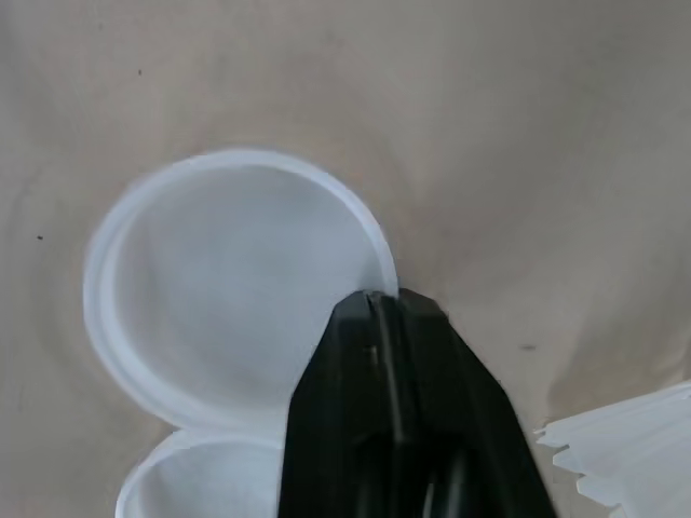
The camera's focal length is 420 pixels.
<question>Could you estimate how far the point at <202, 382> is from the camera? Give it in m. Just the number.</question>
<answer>0.105</answer>
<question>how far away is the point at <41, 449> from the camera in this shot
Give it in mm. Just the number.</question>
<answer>106</answer>
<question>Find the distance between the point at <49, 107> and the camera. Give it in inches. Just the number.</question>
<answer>3.3</answer>
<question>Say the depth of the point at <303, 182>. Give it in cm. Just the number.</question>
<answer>8.9</answer>
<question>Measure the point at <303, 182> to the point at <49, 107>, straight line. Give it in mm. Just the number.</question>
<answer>52</answer>
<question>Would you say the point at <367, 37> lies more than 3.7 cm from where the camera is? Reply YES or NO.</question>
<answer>YES.</answer>
